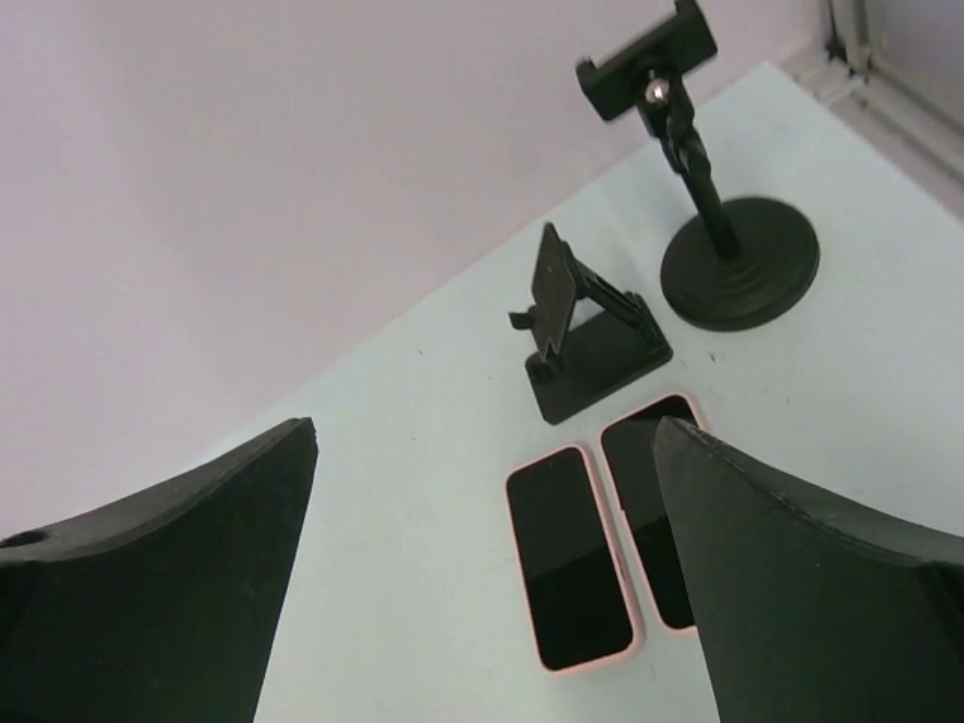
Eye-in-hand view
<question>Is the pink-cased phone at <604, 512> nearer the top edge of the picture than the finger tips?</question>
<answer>No.</answer>
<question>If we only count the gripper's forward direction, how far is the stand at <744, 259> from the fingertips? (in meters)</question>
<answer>0.244 m.</answer>
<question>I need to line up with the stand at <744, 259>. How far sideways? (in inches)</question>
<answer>Right by 7.3 in.</answer>
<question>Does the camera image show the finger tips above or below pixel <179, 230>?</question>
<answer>Below.</answer>
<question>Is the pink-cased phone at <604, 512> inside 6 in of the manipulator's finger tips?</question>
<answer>No.</answer>
